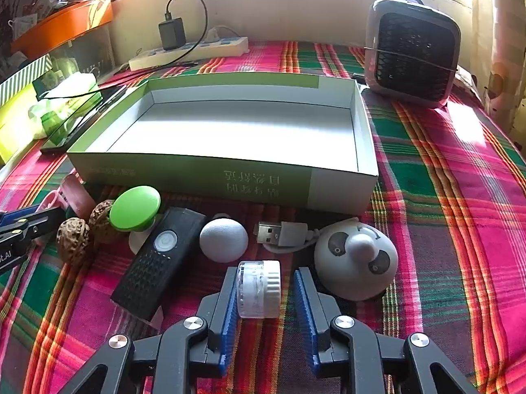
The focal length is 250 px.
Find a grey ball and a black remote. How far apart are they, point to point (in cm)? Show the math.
Grey ball: at (224, 240), depth: about 12.5 cm
Black remote: at (161, 256), depth: about 11.5 cm
Gap in the image plane: about 3.2 cm
Depth gap = 12.5 - 11.5 = 1.0 cm
Straight-line distance = sqrt(gap in the image plane^2 + depth gap^2) = sqrt(3.2^2 + 1.0^2) = 3.4 cm
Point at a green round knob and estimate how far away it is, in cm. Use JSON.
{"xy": [134, 207], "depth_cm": 12.7}
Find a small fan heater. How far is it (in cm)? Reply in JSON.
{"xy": [411, 52], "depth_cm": 20.4}
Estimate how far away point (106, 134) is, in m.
0.207
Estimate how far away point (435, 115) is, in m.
0.246
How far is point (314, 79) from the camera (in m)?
0.221
